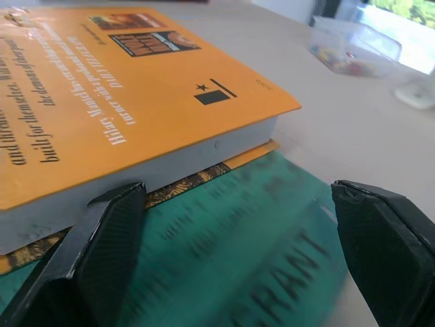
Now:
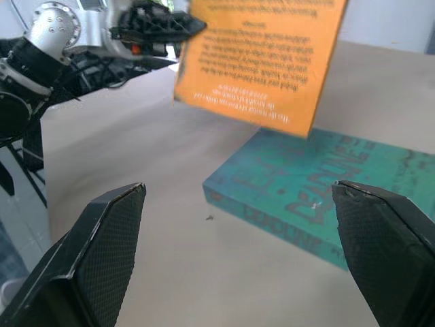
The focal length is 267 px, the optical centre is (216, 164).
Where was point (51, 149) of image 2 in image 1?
out of view
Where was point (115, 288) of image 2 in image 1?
on the gripper
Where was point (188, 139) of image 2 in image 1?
out of view
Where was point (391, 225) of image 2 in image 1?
on the gripper
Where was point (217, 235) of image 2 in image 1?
out of view
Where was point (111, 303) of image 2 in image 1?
on the gripper
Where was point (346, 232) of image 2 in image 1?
on the gripper
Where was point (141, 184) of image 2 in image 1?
on the gripper
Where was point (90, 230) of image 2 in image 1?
on the gripper
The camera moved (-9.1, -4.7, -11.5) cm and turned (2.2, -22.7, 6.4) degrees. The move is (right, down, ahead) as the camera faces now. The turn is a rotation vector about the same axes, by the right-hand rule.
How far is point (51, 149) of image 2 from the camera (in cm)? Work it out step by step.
Same point in image 1: out of view, so can't triangulate
Depth by eye ≈ 50.0 cm
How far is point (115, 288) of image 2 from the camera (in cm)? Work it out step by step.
Same point in image 1: it moves with the camera, so can't triangulate
Depth by eye ≈ 7.1 cm
